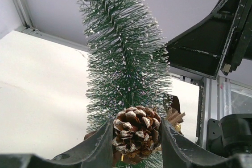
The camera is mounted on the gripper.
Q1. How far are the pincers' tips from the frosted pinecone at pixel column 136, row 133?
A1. 0.022 metres

